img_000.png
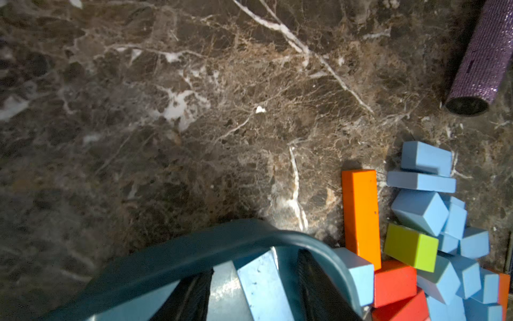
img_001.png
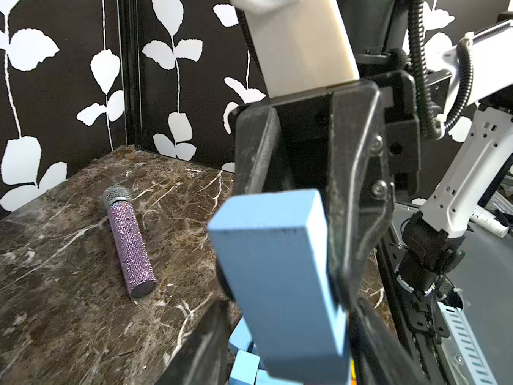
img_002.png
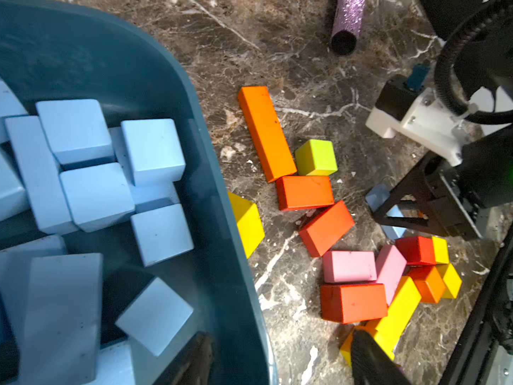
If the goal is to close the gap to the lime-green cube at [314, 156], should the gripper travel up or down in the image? up
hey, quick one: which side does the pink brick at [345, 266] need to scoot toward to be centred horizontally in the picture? left
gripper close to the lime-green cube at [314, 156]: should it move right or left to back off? left
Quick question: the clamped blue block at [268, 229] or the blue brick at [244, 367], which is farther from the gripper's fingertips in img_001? blue brick
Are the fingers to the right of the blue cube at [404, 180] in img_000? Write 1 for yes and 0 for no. 0
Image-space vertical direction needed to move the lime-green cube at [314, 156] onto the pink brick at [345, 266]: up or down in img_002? down
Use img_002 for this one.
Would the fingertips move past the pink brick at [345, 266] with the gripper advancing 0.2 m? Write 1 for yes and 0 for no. 1
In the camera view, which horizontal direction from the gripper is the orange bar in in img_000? right
